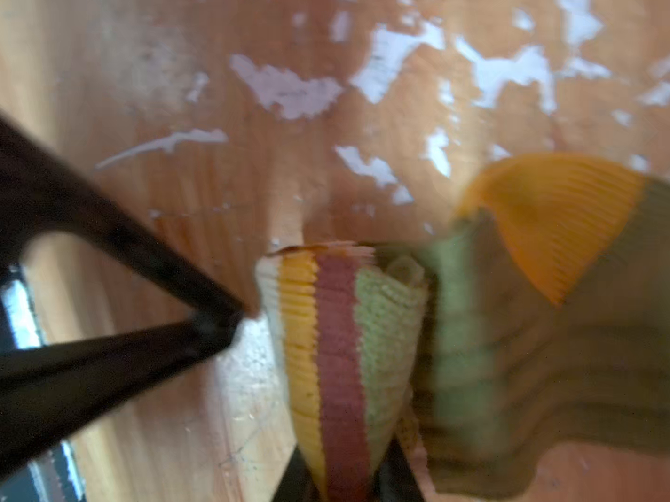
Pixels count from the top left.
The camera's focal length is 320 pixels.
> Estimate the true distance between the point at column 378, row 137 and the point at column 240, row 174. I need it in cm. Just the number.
5.0
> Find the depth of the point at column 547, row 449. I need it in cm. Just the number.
11.4
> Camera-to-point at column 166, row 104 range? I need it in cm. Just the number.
11.3
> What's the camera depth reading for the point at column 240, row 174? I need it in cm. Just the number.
11.4
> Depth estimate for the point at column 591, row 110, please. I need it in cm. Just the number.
10.0
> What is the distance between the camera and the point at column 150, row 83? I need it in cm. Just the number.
11.3
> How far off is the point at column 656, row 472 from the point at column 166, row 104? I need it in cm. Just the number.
21.8
